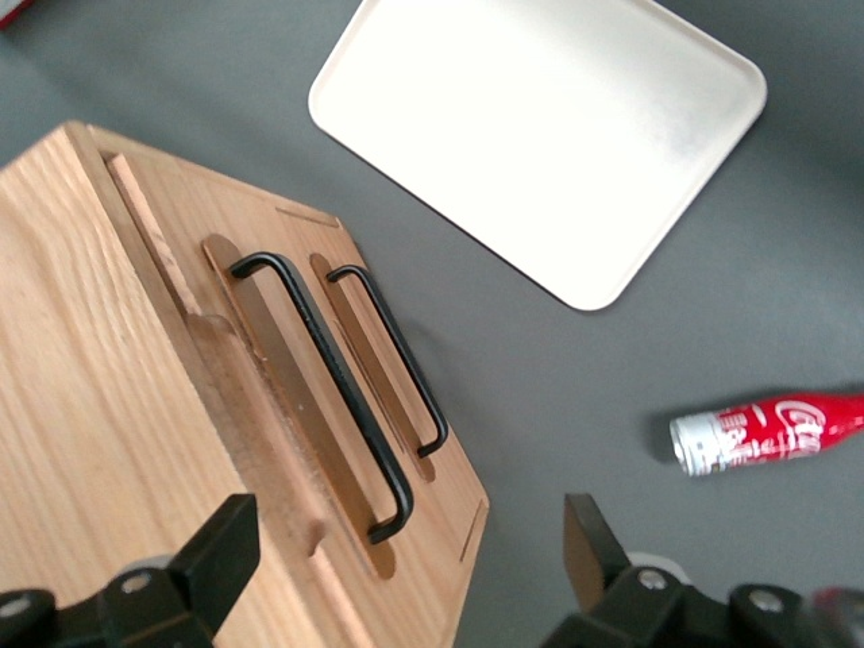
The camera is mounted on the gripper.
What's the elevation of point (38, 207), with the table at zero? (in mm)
332 mm
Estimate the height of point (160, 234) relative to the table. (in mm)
318 mm
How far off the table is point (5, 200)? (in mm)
332 mm
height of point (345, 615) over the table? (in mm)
321 mm
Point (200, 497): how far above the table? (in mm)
334 mm
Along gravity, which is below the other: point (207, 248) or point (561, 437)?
point (561, 437)
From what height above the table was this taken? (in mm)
530 mm
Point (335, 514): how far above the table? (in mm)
296 mm
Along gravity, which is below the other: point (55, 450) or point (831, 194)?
point (831, 194)
